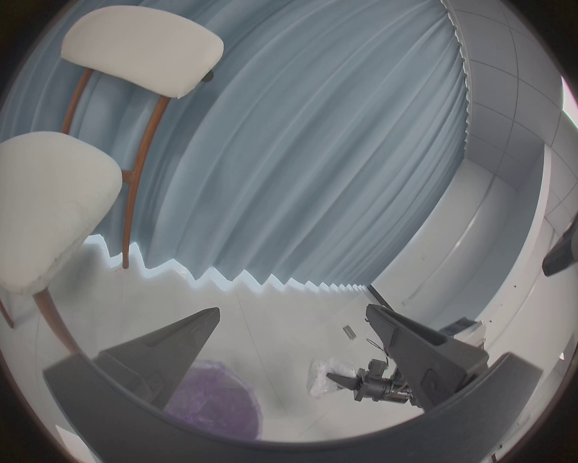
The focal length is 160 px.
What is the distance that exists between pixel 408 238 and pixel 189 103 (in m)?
2.412

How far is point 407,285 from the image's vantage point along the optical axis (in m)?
1.863

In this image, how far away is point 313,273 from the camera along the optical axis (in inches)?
44.61

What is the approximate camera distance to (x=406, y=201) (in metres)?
1.128

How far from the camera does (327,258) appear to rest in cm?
107.8

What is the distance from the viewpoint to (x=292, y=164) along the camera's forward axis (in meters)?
0.560

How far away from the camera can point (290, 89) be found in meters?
0.387

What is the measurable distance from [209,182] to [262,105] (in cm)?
31.1

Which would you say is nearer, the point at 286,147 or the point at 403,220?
the point at 286,147

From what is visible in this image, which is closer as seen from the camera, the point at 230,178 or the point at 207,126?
the point at 207,126

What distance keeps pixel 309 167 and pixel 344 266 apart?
3.244 feet

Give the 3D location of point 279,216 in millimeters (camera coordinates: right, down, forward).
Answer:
(-38, -59, 611)

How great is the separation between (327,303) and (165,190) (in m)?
1.281

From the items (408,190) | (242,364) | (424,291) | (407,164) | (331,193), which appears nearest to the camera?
(242,364)

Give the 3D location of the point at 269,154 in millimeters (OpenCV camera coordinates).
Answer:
(-59, -237, 445)

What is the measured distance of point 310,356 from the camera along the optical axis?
65.7 centimetres

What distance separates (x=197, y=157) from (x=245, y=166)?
0.484ft

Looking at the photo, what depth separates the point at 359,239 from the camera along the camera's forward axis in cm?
112.1

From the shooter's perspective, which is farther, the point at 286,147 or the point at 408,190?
the point at 408,190

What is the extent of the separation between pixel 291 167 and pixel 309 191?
165mm

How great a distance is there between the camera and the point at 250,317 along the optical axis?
26.49 inches

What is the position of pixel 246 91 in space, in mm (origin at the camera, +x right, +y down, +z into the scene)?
(-120, -396, 339)

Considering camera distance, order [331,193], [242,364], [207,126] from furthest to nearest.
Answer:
[331,193] → [242,364] → [207,126]
